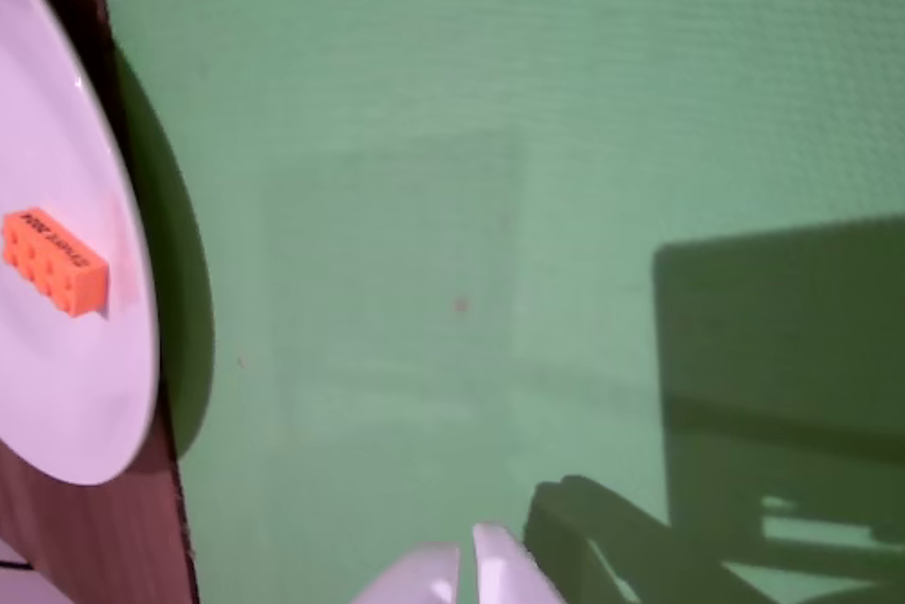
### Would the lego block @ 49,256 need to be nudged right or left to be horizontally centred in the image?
right

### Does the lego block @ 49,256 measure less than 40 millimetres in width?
yep

